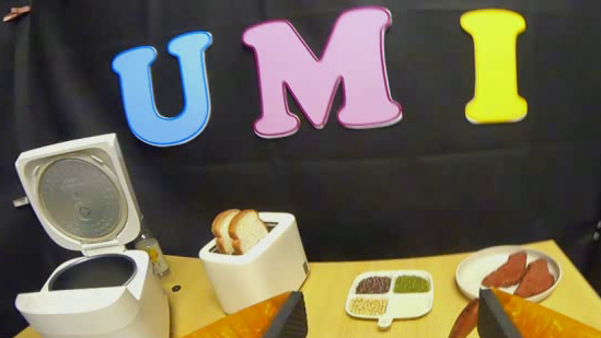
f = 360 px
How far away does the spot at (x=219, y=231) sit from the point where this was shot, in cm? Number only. 62.6
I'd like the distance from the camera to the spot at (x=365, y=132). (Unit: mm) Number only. 809
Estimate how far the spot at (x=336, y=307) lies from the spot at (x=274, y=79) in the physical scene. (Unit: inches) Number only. 23.2
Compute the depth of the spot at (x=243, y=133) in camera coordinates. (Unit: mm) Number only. 872
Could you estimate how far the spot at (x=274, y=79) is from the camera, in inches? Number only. 32.3
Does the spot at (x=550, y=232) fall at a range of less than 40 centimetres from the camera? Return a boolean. False
